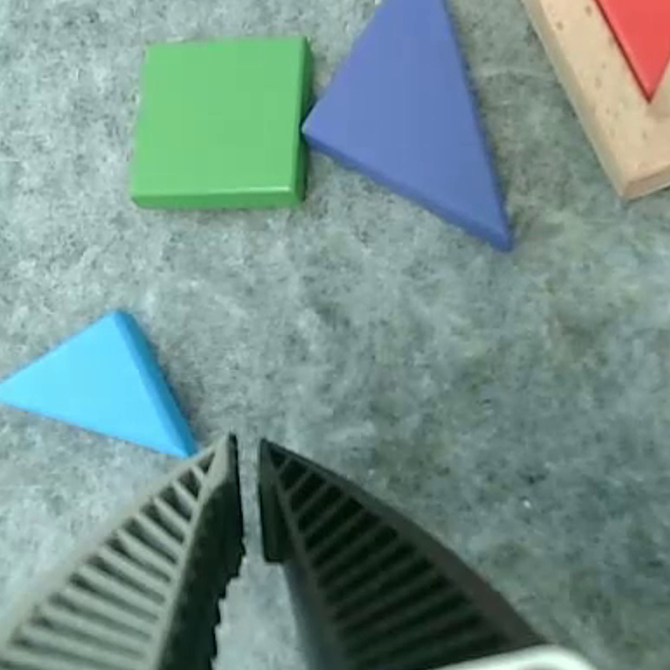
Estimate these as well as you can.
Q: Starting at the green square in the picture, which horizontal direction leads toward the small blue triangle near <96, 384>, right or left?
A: Left
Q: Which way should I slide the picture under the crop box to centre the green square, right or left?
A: Right
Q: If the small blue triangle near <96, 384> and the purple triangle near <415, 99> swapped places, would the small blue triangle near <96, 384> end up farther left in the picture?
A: No
